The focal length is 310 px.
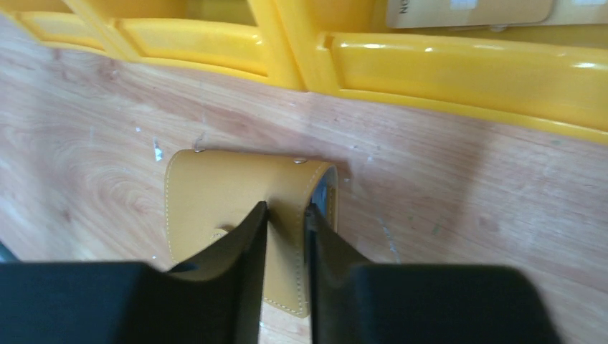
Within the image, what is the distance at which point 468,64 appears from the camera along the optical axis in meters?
0.086

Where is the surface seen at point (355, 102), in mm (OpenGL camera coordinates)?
(26, 32, -148)

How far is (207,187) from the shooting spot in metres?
0.169

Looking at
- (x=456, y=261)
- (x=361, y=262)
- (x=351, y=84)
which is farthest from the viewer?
(x=456, y=261)

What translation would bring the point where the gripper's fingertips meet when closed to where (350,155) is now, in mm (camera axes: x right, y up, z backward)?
(30, 27, -3)

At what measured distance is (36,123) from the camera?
12.71 inches

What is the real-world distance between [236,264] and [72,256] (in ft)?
1.108

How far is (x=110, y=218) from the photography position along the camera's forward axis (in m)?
0.272

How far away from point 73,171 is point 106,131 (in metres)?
0.076

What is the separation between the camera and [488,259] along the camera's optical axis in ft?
0.420

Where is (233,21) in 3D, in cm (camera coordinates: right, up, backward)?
(-3.7, 8.1, -16.7)

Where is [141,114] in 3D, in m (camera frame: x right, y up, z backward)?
(-0.120, 0.042, -0.231)

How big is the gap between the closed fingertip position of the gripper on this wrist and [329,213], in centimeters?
2.2

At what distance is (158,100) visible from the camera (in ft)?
0.719

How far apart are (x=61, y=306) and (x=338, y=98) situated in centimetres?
13.7

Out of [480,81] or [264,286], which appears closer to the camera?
[480,81]

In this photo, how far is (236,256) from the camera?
83 mm

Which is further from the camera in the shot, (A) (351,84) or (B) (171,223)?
(B) (171,223)

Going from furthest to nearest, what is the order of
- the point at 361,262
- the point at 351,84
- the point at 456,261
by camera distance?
the point at 456,261 > the point at 351,84 > the point at 361,262

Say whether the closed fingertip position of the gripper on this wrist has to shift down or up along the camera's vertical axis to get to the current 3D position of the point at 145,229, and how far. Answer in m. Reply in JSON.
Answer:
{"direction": "down", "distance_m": 0.029}

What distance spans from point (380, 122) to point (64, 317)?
13.3cm

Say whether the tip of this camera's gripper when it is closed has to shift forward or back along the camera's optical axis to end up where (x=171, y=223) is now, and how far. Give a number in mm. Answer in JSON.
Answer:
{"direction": "forward", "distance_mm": 45}

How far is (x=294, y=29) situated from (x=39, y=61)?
0.334 m

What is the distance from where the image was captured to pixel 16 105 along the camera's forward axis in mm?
340

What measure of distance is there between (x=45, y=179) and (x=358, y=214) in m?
0.350

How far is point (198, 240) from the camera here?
0.595 feet

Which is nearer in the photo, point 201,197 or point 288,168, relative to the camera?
point 288,168
